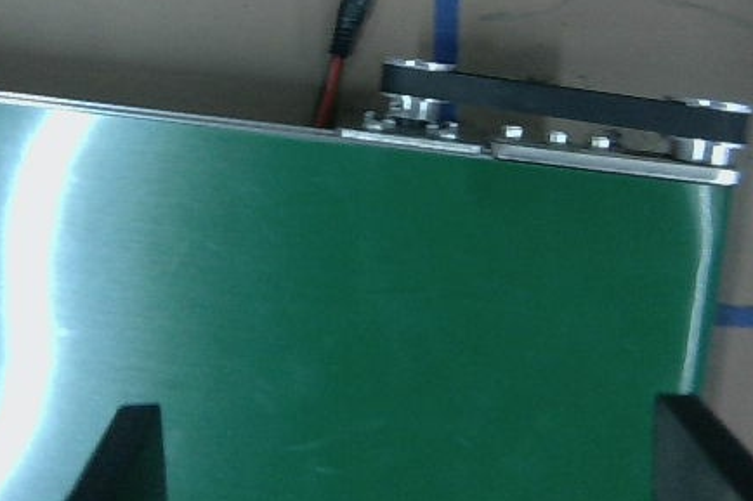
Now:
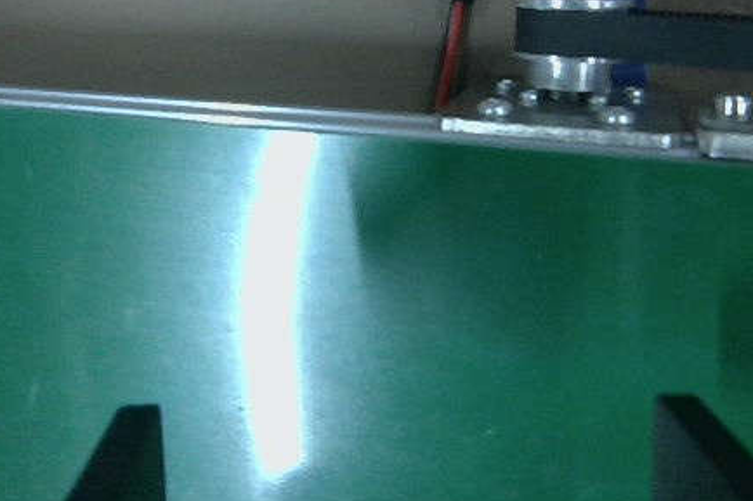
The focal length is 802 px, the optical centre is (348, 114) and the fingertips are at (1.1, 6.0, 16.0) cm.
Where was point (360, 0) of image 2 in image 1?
[265, 48]
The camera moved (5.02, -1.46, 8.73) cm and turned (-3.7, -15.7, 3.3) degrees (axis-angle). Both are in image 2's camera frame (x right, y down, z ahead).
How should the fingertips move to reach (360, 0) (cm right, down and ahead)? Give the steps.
In image 1: (265, 48)
Lens distortion: small
Without the rotation = (265, 48) rotated by (3.7, 15.7, -3.3) degrees = (481, -7)
Parallax in x = 481 - 360 = 121 px
Pixels from centre = 481 - 348 = 133 px
Depth = (focal length × move right - pixels from centre × move ahead) / parallax = (802 × 5.02 - 133 × 8.73) / 121 = (4026.04 - 1161.09) / 121 = 2864.95 / 121 = 23.7 cm
Right of the camera = (x - centre x) × depth / focal length = (360 - 348) × 23.7 / 802 = 0.4 cm
Down from the camera = (y - centre y) × depth / focal length = (0 - 114) × 23.7 / 802 = -3.4 cm
Offset = (right, down, depth) - fingertips = (0.4, -3.4, 23.7) - (1.1, 6.0, 16.0) = (-0.7, -9.4, 7.7) cm
Would closing now pinch that exact spot? no
